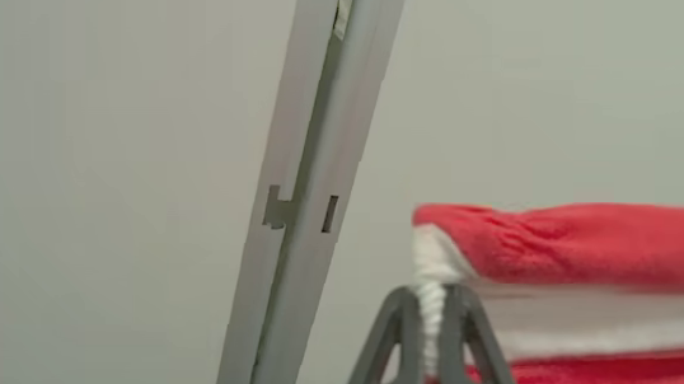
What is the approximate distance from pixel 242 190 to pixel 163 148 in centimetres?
6.6

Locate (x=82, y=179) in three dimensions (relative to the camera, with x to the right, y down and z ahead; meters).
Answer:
(-0.179, -0.007, 0.455)

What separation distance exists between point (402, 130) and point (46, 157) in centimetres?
26.9

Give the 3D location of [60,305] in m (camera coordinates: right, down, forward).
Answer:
(-0.208, 0.086, 0.476)

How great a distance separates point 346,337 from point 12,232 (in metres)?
0.290

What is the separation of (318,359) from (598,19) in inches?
16.15

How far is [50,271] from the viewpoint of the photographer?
1.525 feet

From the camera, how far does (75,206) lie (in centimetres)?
45.8

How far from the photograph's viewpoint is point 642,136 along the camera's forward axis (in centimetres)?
63.7

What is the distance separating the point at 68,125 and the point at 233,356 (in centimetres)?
23.4

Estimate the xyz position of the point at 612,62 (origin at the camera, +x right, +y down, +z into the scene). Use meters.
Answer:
(0.262, -0.125, 0.592)

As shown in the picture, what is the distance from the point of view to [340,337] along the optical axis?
22.92 inches

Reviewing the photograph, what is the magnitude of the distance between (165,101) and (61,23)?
0.077 m

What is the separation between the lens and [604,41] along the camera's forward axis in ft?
1.902

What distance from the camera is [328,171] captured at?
527 mm

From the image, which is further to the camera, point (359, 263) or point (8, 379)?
point (359, 263)

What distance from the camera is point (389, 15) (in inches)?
19.69

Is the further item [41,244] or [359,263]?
[359,263]

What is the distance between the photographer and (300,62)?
19.21 inches

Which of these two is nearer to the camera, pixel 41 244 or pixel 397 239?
pixel 41 244

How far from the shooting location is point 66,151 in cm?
44.6
